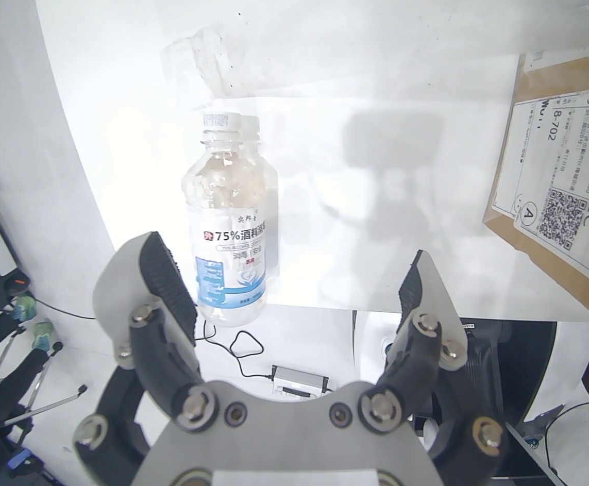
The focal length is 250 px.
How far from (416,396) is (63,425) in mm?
3658

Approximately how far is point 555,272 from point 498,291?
123mm

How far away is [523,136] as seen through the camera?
14.9 cm

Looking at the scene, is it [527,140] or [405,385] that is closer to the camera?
[405,385]

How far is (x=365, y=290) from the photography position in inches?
10.04

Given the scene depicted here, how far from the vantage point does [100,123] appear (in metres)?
0.225

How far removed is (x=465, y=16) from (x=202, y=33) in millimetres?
186

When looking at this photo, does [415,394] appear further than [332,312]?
No

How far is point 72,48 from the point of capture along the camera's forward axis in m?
0.198

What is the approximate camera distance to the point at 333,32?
166mm

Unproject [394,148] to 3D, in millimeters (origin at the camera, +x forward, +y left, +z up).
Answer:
(192, -79, 74)

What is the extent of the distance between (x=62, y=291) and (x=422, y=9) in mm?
1906

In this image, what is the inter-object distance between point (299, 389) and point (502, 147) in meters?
1.295

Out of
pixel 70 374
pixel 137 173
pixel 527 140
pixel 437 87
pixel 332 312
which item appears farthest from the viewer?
pixel 70 374

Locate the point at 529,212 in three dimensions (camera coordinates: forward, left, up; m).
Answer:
(0.143, -0.142, 0.019)

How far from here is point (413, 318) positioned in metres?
0.084

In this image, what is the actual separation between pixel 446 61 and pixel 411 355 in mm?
194

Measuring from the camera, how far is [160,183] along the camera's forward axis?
0.791 ft

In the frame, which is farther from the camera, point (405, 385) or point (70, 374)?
point (70, 374)

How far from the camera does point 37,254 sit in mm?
1241

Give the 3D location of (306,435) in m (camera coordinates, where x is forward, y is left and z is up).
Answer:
(0.053, -0.003, -0.042)

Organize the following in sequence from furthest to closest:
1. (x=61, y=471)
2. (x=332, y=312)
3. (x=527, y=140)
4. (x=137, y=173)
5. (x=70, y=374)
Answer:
1. (x=61, y=471)
2. (x=70, y=374)
3. (x=332, y=312)
4. (x=137, y=173)
5. (x=527, y=140)

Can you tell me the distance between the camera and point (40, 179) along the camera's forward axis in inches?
40.24
